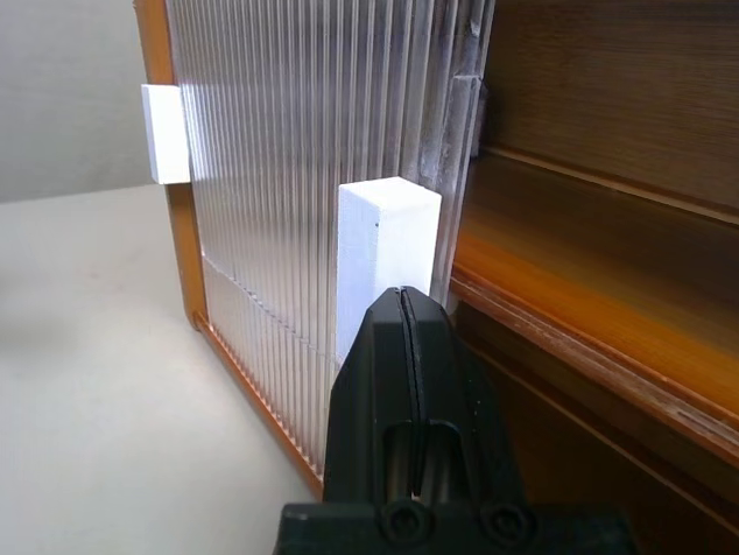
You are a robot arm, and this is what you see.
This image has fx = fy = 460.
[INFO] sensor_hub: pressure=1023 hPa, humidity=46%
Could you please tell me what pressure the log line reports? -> 1023 hPa
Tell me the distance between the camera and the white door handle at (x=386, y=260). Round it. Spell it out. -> Ten centimetres
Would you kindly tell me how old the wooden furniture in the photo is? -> I'm afraid I can't tell its age from the photo.
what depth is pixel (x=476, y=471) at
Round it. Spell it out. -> Six centimetres
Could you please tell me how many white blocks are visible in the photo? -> Two white blocks
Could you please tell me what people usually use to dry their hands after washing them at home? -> A towel
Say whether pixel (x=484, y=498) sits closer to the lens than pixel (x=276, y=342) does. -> Yes
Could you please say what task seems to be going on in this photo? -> The gripper seems to be opening or closing a cabinet's clear ribbed door.
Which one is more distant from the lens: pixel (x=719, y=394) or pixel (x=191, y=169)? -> Pixel (x=191, y=169)
